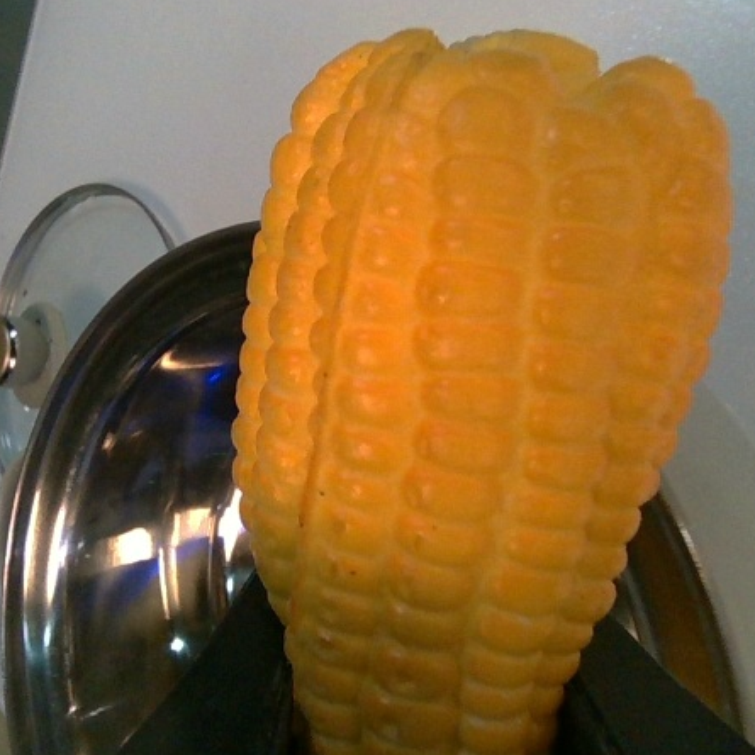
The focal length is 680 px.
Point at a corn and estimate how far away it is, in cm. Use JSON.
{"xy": [482, 384], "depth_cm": 6.1}
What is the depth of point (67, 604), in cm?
25.5
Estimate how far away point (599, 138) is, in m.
0.061
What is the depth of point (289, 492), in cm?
6.8
